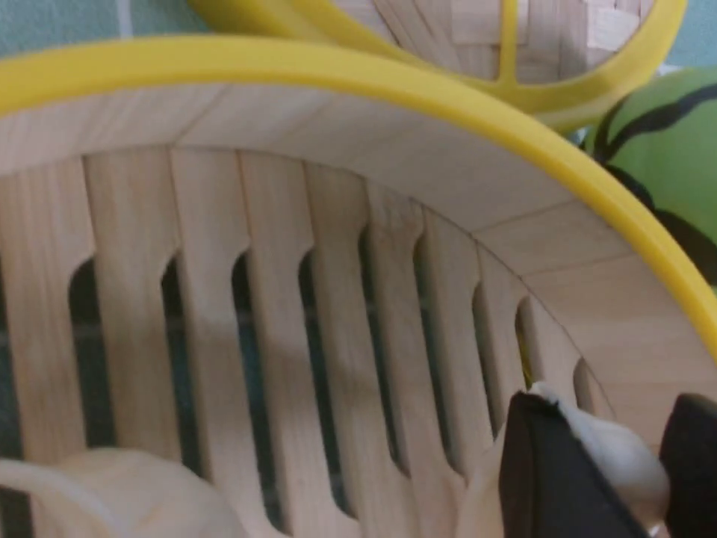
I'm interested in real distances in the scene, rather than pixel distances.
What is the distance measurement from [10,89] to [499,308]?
0.367 ft

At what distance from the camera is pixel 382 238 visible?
0.15 m

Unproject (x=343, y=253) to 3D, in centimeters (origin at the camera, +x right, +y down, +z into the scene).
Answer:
(-0.3, -0.3, 14.3)

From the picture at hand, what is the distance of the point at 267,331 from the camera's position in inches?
5.25

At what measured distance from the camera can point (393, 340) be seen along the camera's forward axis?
14.6cm

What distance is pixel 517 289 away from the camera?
16.1 cm

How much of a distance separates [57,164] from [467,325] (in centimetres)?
9.1

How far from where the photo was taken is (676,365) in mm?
147

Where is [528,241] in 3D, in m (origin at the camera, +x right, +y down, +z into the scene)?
(0.037, -0.006, 0.149)

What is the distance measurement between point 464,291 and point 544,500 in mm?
72

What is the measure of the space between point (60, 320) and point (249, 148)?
0.05 meters

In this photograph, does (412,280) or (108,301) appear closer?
(108,301)

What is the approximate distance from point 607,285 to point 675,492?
50 mm

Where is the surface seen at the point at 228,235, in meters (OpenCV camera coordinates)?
(-0.026, -0.007, 0.132)

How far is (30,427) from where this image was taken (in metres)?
0.11

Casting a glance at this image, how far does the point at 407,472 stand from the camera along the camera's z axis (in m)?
0.14

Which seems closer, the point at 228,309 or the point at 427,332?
the point at 228,309

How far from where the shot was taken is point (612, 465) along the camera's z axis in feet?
0.35

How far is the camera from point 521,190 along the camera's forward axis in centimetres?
13.5

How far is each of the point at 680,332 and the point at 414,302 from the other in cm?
5.5

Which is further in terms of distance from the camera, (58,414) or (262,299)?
(262,299)
